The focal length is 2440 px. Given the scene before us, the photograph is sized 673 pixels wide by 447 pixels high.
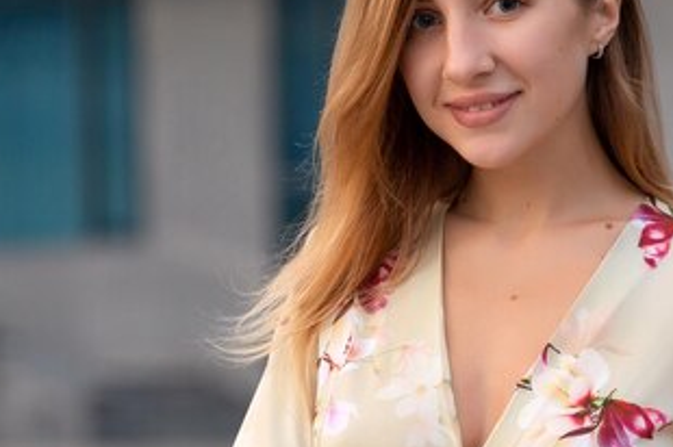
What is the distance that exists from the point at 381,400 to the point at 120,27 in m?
20.7

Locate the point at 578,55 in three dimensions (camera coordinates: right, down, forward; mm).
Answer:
(252, -175, 2531)

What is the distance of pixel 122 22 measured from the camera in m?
23.0

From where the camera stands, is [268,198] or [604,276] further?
[268,198]

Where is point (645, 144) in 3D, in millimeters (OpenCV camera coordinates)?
(334, -86, 2626)

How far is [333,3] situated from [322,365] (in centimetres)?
1902

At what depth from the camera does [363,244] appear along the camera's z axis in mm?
2645

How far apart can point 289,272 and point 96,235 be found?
20474 mm

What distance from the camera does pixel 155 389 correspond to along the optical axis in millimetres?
22145

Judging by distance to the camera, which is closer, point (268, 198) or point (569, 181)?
point (569, 181)

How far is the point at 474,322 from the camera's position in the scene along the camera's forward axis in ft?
8.36

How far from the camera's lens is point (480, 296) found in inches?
101

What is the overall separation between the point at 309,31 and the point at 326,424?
19.4 metres

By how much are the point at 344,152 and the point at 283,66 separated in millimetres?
19444

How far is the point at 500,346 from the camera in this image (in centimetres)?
251

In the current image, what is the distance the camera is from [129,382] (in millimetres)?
22226

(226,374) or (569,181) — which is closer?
(569,181)

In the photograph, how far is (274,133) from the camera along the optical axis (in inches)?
869

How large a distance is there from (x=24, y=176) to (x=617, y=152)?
21.4 m

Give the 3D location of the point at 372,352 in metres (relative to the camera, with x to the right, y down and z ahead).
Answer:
(0.04, 0.13, 2.54)

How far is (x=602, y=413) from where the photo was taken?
2.40m
